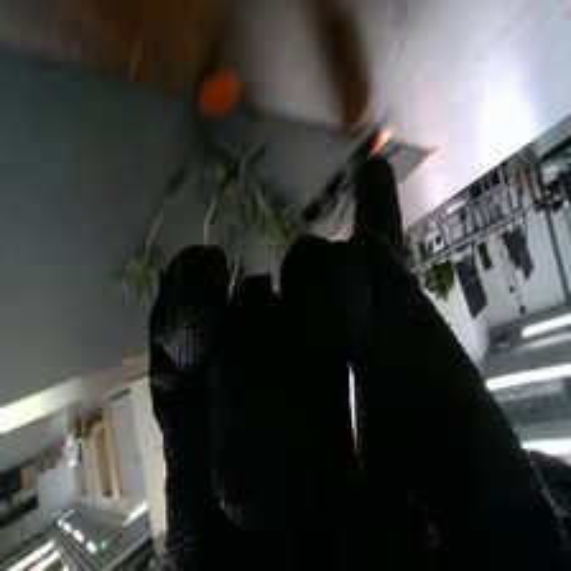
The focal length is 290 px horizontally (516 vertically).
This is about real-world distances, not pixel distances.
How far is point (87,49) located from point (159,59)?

about 1.5 cm

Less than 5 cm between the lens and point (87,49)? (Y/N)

N

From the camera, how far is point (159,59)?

about 7.4 cm

